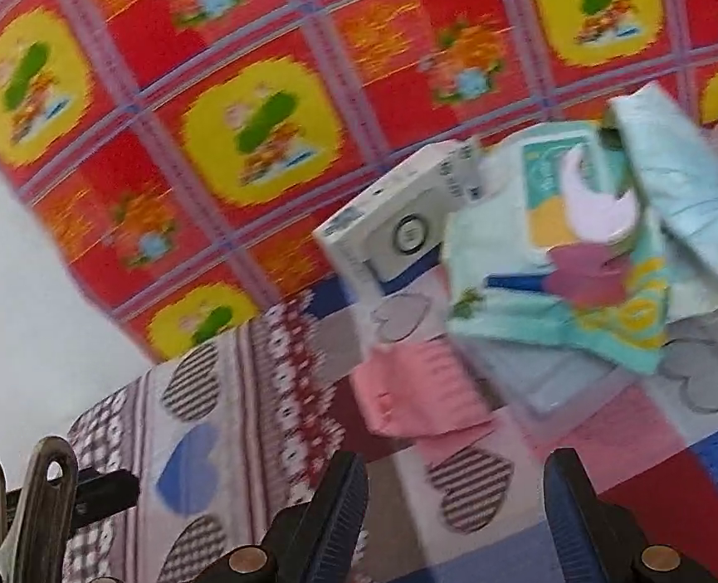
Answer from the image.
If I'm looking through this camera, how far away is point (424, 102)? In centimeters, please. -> 38.4 cm
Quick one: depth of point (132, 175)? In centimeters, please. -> 38.2 cm
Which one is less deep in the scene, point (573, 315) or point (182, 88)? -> Point (573, 315)
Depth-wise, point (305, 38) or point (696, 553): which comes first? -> Point (696, 553)
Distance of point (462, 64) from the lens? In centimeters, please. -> 36.7 cm
